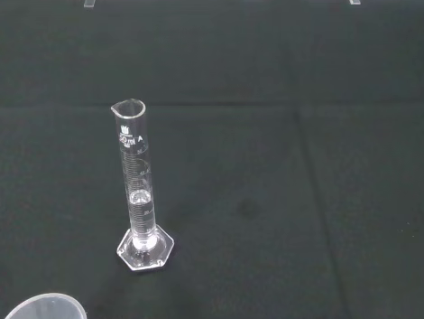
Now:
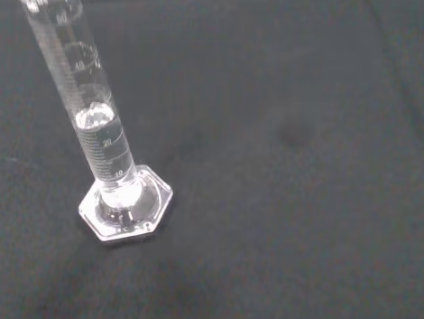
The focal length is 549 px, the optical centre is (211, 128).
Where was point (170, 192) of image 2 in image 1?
[172, 242]
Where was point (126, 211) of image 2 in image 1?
[146, 252]
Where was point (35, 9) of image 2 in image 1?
[128, 147]
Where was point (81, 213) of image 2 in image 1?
[119, 253]
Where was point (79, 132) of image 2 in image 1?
[131, 205]
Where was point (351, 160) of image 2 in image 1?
[280, 227]
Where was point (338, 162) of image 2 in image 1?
[273, 228]
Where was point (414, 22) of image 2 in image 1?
[324, 139]
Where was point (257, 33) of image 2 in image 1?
[226, 138]
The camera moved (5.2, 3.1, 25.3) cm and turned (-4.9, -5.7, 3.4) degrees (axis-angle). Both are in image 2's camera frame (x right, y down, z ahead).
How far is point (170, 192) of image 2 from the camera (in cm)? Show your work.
Match in image 1: (172, 242)
Lens distortion: small
Corrected for the turn = (172, 242) rotated by (4.9, 5.7, -3.4) degrees = (232, 194)
Disparity in x = 232 − 170 = 62 px
Pixels from centre = 232 − 211 = 21 px
Depth = (focal length × move right − pixels from centre × move ahead) / disparity = (549 × 5.2 − 21 × 25.3) / 62 = (2854.8 − 531.3) / 62 = 2323.5 / 62 = 37.5 cm
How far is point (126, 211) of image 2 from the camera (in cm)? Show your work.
Match in image 1: (146, 252)
Lens distortion: small
Corrected for the turn = (146, 252) rotated by (4.9, 5.7, -3.4) degrees = (207, 205)
Disparity in x = 207 − 126 = 81 px
Pixels from centre = 207 − 211 = -4 px
Depth = (focal length × move right − pixels from centre × move ahead) / disparity = (549 × 5.2 − (-4) × 25.3) / 81 = (2854.8 − (-101.2)) / 81 = 2956 / 81 = 36.5 cm
